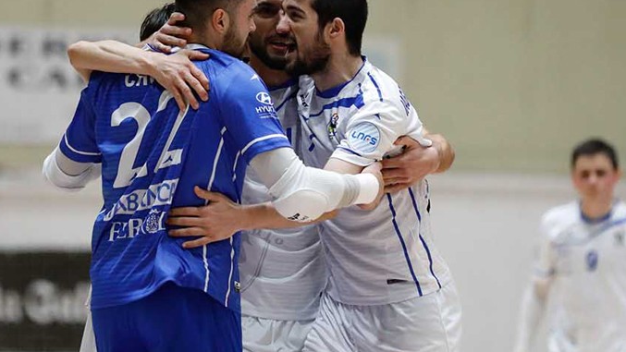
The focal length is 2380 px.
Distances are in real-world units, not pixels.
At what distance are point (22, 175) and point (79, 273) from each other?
95 cm

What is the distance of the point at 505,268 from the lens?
2026 centimetres

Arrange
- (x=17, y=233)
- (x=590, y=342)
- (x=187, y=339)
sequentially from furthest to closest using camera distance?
(x=17, y=233) > (x=590, y=342) > (x=187, y=339)

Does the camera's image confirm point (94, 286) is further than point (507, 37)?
No

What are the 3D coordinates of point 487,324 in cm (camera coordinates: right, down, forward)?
(148, 126, 2015)

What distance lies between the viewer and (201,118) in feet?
22.8

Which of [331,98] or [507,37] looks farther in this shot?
[507,37]

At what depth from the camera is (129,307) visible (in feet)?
22.9

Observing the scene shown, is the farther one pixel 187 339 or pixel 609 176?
pixel 609 176

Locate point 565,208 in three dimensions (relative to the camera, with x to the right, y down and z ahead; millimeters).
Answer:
(1759, 226, 16641)

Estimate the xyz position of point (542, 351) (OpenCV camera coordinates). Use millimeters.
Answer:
(1956, 1499, 20357)

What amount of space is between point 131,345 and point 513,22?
45.0ft

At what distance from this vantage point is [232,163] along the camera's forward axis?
7.21 meters

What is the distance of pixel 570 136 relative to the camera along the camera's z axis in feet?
67.3

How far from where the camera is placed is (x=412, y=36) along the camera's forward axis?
20228mm

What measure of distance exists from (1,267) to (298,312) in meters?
11.2

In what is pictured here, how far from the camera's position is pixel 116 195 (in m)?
7.13

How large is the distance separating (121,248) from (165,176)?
278mm

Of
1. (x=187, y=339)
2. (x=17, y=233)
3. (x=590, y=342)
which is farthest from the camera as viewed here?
(x=17, y=233)

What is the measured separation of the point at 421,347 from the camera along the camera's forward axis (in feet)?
27.4

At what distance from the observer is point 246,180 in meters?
8.57

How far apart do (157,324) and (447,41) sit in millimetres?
13601

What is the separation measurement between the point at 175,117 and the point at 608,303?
30.9 feet
